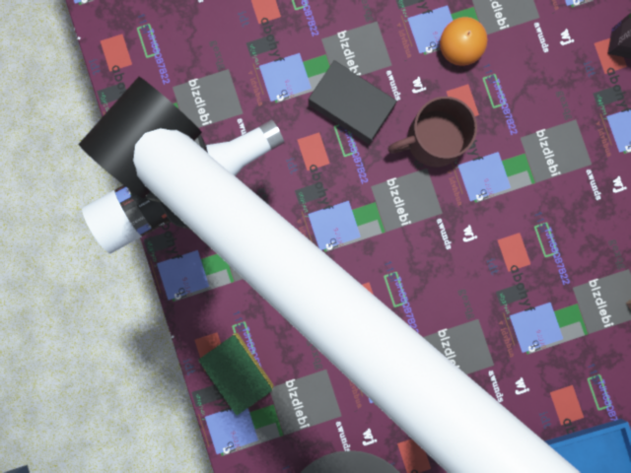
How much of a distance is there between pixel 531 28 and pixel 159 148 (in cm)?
75.4

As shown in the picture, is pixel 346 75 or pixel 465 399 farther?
pixel 346 75

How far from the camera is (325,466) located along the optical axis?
969mm

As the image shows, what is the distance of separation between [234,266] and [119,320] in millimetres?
1353

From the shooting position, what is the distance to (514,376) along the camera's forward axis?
991 mm

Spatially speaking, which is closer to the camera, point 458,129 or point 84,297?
point 458,129

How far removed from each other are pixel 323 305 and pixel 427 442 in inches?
3.55

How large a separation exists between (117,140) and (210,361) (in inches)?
21.76

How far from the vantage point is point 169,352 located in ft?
5.527

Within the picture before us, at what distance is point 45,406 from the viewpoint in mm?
1677

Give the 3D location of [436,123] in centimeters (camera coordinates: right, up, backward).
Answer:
(17.7, 16.5, -100.9)

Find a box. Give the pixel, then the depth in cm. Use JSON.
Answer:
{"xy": [351, 101], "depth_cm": 97.8}

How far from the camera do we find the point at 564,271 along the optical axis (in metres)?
1.000

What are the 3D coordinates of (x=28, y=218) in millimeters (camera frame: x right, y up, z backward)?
(-711, 45, -1704)

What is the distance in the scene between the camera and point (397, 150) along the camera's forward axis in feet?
3.225

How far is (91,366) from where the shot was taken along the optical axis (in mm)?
1682

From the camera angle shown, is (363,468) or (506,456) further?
(363,468)

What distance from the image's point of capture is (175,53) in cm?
101.9
